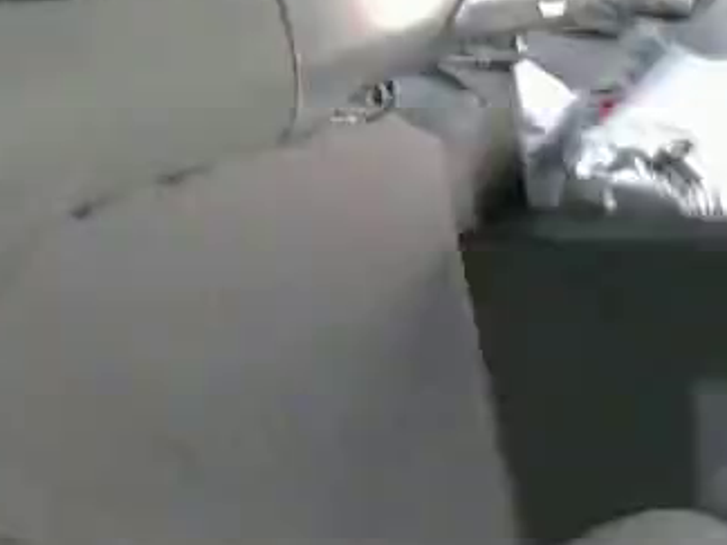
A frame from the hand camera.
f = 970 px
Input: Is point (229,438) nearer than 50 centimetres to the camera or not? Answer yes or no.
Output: yes
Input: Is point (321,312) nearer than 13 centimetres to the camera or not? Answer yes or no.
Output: no
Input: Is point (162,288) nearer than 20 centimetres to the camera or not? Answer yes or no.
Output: no
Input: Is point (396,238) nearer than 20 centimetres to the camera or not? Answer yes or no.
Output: no
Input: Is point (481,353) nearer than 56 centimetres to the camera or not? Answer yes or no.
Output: yes
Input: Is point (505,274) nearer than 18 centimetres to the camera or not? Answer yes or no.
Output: no
